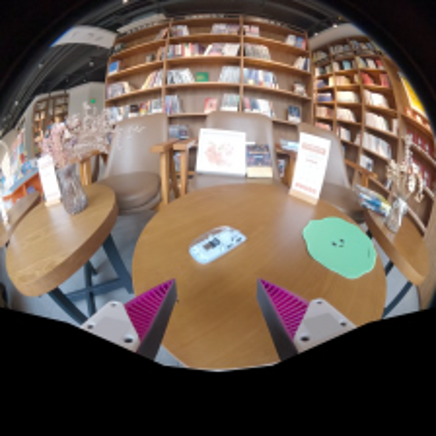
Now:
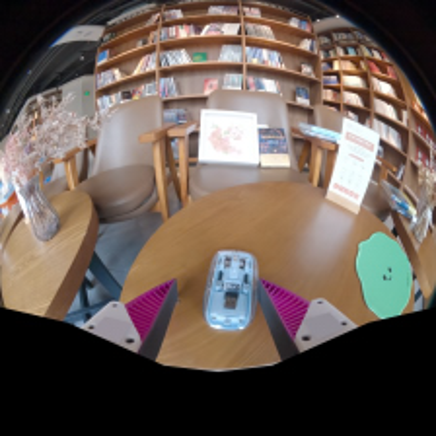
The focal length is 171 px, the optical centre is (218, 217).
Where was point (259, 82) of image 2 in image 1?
[254, 103]
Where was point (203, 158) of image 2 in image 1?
[199, 169]
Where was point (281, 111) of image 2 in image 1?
[267, 130]
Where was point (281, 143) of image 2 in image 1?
[265, 157]
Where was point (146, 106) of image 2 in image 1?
[154, 121]
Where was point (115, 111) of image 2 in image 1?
[127, 124]
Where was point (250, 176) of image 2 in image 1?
[236, 183]
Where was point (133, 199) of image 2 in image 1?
[142, 197]
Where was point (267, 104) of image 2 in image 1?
[256, 124]
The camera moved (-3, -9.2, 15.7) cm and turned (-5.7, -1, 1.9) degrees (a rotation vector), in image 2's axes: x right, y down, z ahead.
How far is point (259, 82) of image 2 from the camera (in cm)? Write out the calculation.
Same point in image 1: (254, 103)
Lens distortion: too large to triangulate
Estimated depth ≈ 126.7 cm
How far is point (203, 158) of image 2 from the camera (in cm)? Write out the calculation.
Same point in image 1: (199, 169)
Lens distortion: small
With the camera's turn undone = (199, 169) rotated by (5.7, 1, -1.9) degrees = (200, 151)
Disparity in y = 151 - 158 = -7 px, too small to triangulate
Estimated depth ≈ 77.9 cm
